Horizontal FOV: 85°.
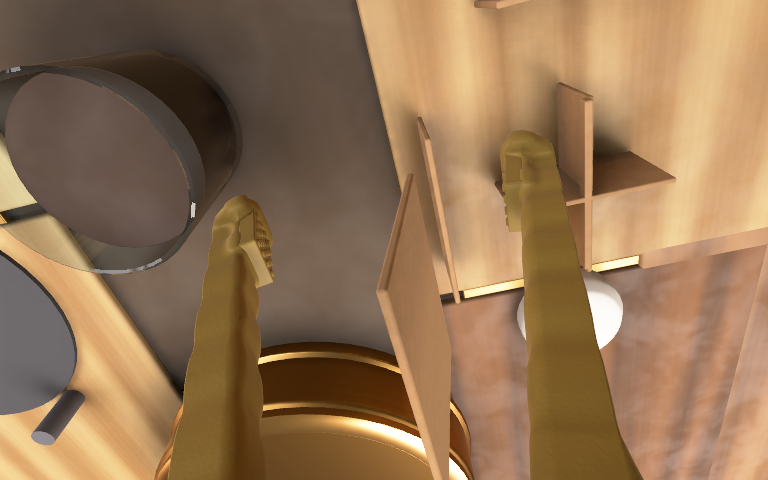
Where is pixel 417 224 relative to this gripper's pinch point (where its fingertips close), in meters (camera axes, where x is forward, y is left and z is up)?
(-0.016, -0.014, -0.014)

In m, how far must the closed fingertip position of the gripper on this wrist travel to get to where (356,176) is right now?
0.09

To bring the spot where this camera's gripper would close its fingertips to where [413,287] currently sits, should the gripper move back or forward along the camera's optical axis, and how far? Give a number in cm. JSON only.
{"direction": "back", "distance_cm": 3.8}

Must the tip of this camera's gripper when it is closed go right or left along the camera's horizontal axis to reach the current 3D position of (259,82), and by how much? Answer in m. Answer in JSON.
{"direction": "left", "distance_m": 0.067}

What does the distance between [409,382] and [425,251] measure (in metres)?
0.06

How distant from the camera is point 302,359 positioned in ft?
1.02

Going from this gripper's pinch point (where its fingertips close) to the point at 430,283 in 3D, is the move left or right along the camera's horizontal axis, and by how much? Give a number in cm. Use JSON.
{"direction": "right", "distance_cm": 2.0}

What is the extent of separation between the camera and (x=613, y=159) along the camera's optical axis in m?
0.24

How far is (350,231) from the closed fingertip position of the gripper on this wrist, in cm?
10.6

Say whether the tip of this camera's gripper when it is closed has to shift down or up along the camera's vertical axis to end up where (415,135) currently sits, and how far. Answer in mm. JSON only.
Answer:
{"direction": "up", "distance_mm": 39}

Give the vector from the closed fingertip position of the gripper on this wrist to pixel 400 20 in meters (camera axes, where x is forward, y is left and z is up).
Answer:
(0.036, -0.010, 0.089)

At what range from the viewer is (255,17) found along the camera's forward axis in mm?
213

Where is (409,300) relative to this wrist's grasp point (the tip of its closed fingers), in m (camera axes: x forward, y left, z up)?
(-0.047, -0.009, -0.038)

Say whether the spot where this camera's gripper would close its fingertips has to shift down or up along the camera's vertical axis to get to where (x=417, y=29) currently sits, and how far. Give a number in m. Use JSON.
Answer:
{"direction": "up", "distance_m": 0.086}

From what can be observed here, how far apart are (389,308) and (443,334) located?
9.1cm

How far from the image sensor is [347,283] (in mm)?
296

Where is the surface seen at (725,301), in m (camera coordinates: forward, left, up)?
(0.302, -0.246, -0.044)

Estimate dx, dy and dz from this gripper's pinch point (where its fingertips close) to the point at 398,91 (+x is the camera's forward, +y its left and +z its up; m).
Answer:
(0.053, -0.009, 0.060)

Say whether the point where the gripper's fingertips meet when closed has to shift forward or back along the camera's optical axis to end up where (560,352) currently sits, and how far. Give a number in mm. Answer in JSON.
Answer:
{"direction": "back", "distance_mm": 100}

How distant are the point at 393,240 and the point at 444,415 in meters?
0.08
